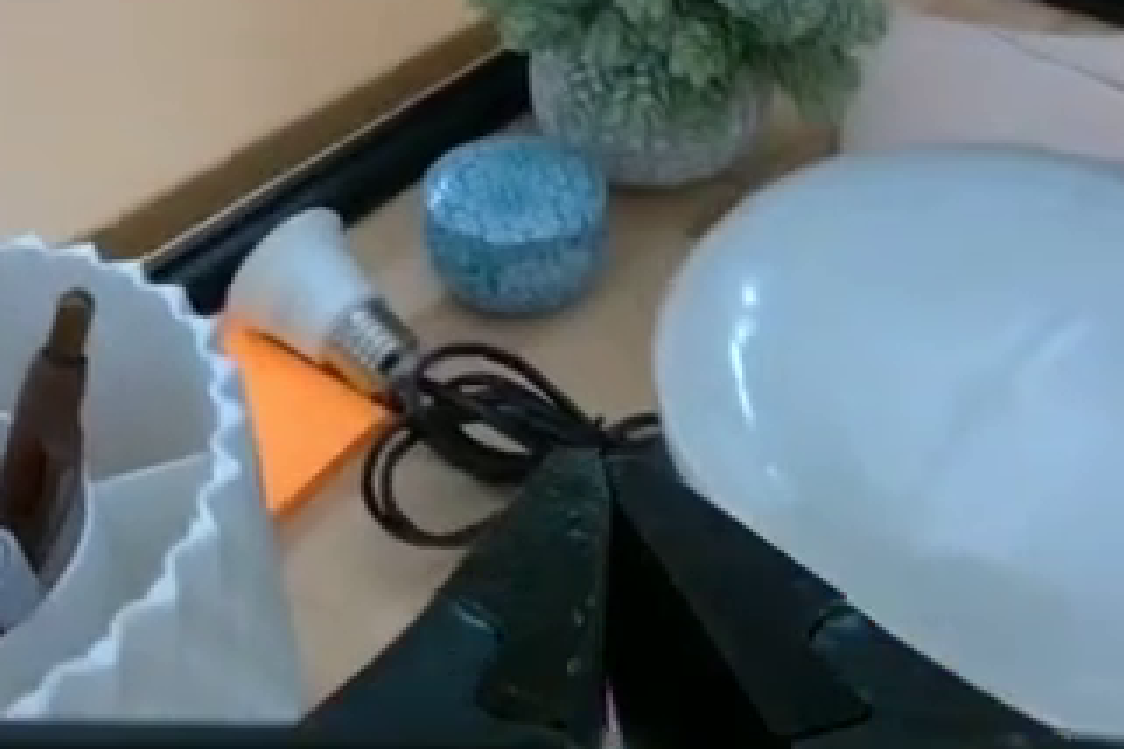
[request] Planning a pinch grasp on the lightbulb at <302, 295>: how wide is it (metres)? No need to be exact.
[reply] around 0.03 metres
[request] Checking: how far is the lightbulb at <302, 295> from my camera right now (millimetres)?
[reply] around 348 millimetres
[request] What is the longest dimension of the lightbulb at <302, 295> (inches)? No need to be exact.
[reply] around 2 inches
